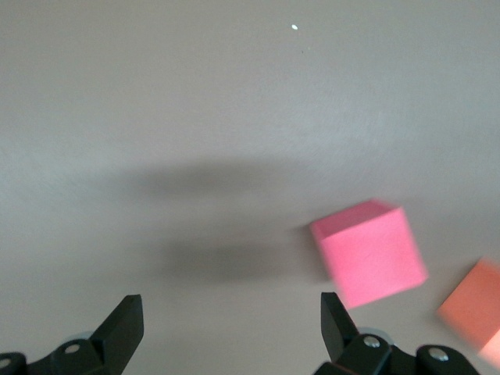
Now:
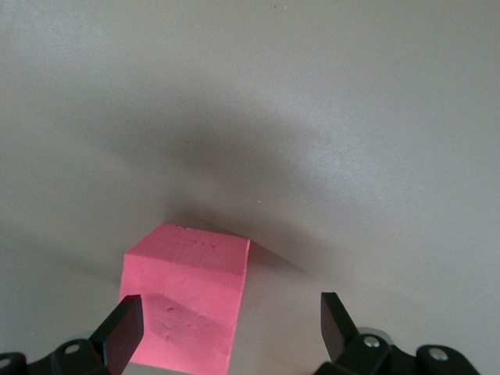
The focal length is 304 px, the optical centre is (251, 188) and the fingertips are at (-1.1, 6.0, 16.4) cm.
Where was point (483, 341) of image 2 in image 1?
out of view
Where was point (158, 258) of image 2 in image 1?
[341, 231]
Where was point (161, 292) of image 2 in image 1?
[355, 250]
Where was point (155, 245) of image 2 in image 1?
[329, 228]
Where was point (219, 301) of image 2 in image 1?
[393, 234]
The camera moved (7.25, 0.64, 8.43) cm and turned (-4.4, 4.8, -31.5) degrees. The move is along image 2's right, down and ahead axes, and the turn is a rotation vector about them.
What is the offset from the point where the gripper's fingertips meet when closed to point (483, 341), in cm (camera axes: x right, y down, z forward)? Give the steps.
Same point in image 1: out of view, so can't triangulate
Estimated depth ≈ 20.6 cm
Right of the camera ≈ 15.9 cm
Down from the camera ≈ 10.5 cm
From the fingertips = (right, down, depth) − fingertips = (15.9, 10.5, 20.6) − (-1.1, 6.0, 16.4) = (17.0, 4.5, 4.2) cm
Between the fingers? no
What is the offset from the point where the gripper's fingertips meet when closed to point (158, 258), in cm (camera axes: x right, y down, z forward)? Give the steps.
Same point in image 1: (341, 231)
Lens distortion: small
Corrected for the turn = (341, 231) rotated by (4.4, -4.8, 31.5) degrees = (286, 241)
Disparity in x = 286 − 158 = 128 px
Pixels from centre = 286 − 251 = 35 px
Depth = (focal length × move right − pixels from centre × move ahead) ÷ disparity = (304 × 7.25 − 35 × 8.43) ÷ 128 = (2204 − 295.05) ÷ 128 = 1908.95 ÷ 128 = 14.9 cm
Right of the camera = (x − centre x) × depth ÷ focal length = (158 − 251) × 14.9 ÷ 304 = -4.6 cm
Down from the camera = (y − centre y) × depth ÷ focal length = (258 − 188) × 14.9 ÷ 304 = 3.4 cm
From the fingertips = (right, down, depth) − fingertips = (-4.6, 3.4, 14.9) − (-1.1, 6.0, 16.4) = (-3.5, -2.6, -1.5) cm
Between the fingers? no
